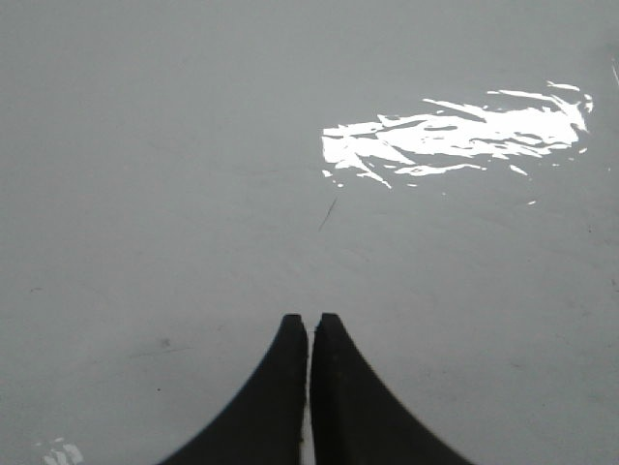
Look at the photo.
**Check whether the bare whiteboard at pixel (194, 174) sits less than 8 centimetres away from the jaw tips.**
no

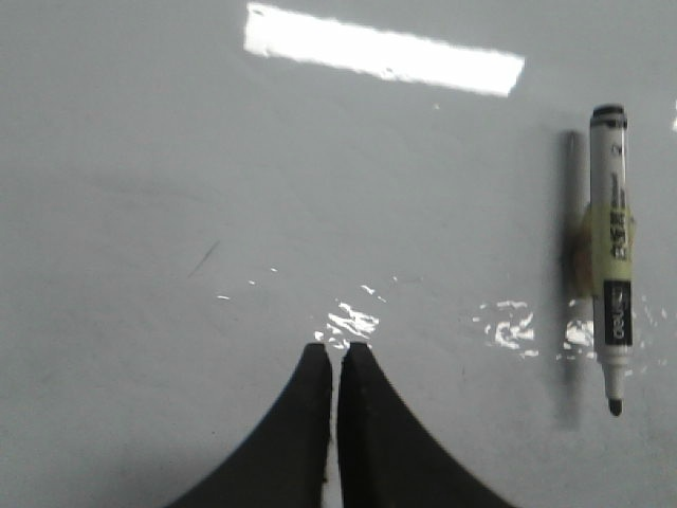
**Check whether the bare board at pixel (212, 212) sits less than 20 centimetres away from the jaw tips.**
yes

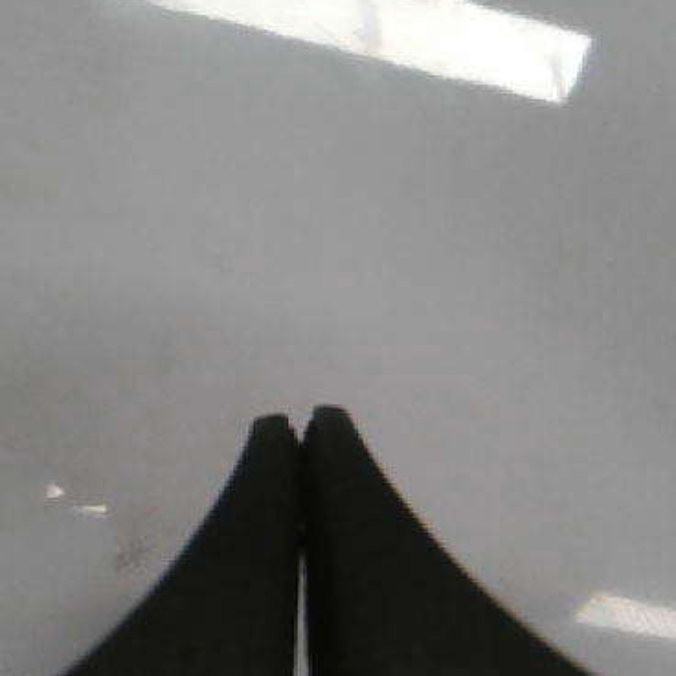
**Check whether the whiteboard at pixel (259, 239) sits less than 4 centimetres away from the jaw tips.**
no

